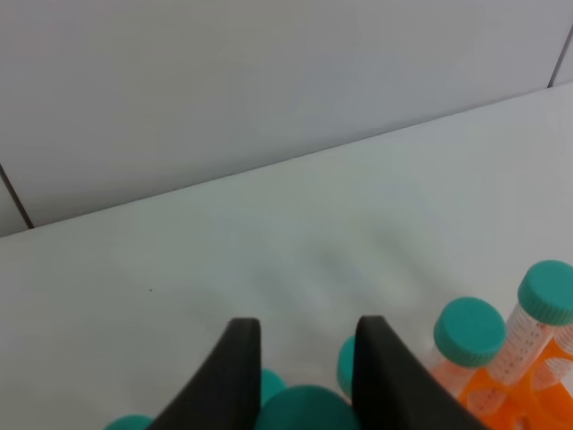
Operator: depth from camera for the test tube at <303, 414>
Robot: 9.9 cm
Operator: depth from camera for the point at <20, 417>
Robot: 26.7 cm
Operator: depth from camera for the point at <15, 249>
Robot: 33.3 cm
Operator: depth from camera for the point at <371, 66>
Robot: 37.4 cm
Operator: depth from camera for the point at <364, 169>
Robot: 37.9 cm
